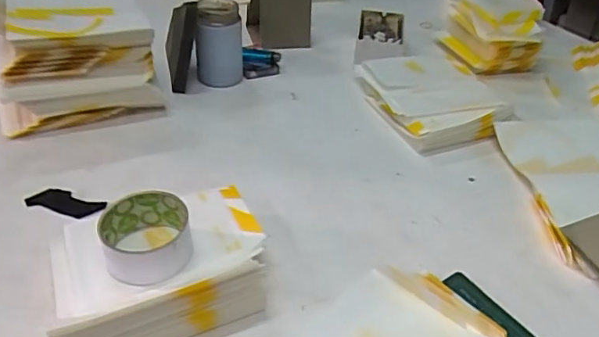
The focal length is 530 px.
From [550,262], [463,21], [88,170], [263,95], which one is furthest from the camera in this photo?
[463,21]

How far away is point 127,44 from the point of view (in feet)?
2.719

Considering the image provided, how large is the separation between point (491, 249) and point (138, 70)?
564 mm

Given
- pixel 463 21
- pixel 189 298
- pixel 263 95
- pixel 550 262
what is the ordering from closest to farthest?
pixel 189 298
pixel 550 262
pixel 263 95
pixel 463 21

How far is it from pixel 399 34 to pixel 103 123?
1.844 ft

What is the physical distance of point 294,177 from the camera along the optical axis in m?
0.712

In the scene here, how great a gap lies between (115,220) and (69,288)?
7.6 cm

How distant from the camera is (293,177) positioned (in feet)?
2.336

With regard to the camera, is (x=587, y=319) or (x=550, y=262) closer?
(x=587, y=319)

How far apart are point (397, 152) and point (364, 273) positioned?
0.803ft

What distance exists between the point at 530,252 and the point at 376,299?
208mm

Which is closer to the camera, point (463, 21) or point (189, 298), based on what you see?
point (189, 298)

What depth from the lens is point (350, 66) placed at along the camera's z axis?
1.001 metres

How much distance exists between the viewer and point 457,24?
1.062m

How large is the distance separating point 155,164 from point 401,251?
0.355 metres

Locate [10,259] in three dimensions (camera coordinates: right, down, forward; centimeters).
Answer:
(-31.4, 9.8, 61.0)

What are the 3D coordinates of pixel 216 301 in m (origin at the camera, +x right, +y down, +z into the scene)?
(-0.075, 0.120, 0.496)

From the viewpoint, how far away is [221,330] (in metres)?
0.522

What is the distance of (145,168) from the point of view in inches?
28.78

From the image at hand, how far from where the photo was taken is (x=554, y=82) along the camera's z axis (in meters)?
0.999

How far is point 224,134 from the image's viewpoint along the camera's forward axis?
0.818 m

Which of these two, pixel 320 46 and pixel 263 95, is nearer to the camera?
pixel 263 95

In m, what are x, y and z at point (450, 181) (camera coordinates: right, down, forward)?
(0.210, 0.018, 0.725)
